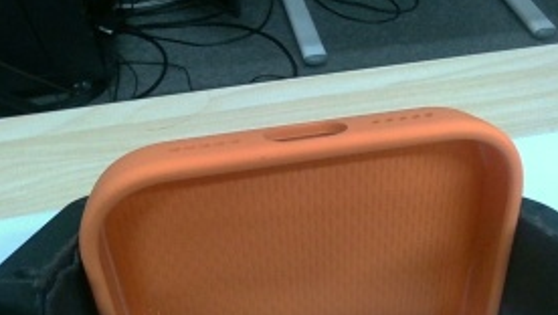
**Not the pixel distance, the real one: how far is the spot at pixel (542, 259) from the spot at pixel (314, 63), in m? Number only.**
1.320

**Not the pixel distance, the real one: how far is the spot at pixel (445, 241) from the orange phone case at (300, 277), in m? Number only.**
0.028

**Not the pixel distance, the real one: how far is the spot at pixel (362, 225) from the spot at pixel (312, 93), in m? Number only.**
0.246

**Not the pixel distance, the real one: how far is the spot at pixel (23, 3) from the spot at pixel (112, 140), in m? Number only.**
0.966

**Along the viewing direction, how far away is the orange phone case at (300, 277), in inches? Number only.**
3.2

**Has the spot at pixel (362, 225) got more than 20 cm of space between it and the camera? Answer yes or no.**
no

